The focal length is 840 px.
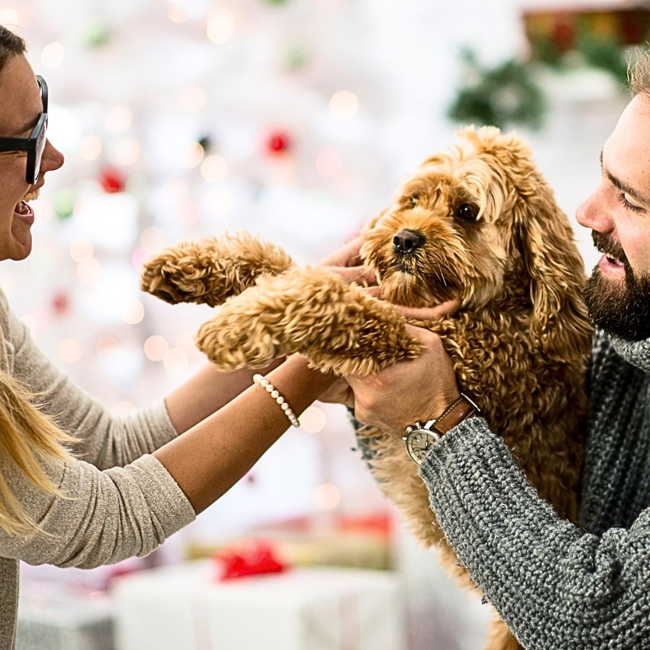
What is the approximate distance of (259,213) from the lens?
379 cm

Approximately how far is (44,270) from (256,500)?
1549 millimetres

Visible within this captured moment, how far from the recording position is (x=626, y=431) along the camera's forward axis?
4.66 feet

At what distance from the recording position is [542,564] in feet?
3.77

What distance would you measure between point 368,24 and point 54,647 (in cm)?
290

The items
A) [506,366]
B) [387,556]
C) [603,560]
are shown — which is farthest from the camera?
[387,556]

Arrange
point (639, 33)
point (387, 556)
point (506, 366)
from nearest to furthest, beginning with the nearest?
point (506, 366) < point (639, 33) < point (387, 556)

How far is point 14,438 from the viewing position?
47.5 inches

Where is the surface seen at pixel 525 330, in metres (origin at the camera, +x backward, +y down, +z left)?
(-1.44, 0.01, -0.35)

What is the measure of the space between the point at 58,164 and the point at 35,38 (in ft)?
9.98

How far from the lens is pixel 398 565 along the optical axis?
3.29m

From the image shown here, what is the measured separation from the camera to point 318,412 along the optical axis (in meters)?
3.76

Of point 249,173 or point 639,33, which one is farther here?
point 249,173

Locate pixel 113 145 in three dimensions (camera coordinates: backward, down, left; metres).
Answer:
(-4.07, -0.87, 1.03)

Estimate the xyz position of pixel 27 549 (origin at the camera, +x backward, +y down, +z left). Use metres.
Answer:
(-1.24, 0.33, 0.44)

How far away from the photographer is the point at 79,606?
3576 millimetres

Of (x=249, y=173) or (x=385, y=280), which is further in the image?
(x=249, y=173)

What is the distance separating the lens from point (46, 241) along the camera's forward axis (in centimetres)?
414

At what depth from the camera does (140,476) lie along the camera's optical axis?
1.31 metres

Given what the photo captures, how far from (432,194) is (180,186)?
266 cm

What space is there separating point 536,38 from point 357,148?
0.93 meters

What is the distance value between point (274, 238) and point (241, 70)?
784 millimetres

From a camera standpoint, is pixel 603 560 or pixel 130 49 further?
pixel 130 49
